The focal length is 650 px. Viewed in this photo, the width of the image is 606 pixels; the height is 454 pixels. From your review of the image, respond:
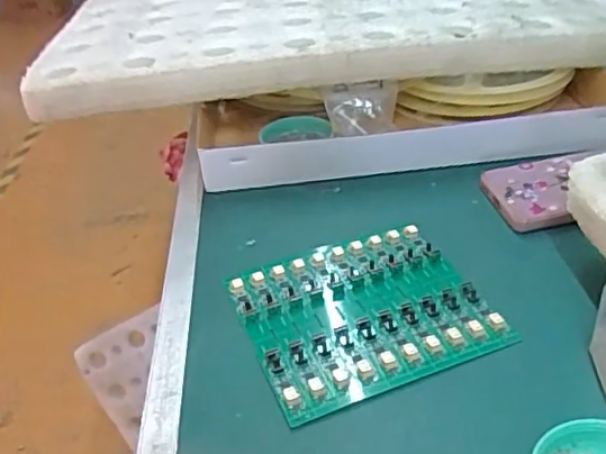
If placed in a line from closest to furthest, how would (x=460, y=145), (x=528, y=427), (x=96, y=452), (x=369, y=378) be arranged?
(x=528, y=427), (x=369, y=378), (x=460, y=145), (x=96, y=452)

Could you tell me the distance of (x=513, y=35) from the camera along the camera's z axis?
543mm

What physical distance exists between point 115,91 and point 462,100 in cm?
30.0

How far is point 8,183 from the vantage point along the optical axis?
2289mm

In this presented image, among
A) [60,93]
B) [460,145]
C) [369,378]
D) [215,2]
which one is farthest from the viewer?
[215,2]

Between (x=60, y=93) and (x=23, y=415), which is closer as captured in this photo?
(x=60, y=93)

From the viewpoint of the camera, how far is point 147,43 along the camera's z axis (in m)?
0.629

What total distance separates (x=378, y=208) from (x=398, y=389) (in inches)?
6.86

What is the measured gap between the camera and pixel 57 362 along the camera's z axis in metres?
1.456

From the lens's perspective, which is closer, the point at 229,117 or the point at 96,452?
the point at 229,117

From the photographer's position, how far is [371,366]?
35.0cm

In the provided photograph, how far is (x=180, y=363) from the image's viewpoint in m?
0.377

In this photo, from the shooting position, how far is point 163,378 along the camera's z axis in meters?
0.364

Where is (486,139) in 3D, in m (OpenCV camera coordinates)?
(0.145, -0.069, 0.507)

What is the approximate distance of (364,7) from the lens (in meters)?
0.642

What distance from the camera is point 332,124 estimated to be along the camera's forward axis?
0.567 metres

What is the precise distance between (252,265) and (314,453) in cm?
15.7

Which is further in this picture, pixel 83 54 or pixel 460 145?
pixel 83 54

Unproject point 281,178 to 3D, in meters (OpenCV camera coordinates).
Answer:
(-0.017, -0.039, 0.526)

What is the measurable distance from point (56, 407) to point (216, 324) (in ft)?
3.606

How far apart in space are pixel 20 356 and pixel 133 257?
1.363ft

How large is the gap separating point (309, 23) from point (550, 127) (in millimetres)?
241

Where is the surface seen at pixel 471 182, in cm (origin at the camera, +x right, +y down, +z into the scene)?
(13.2, -3.5, 50.3)
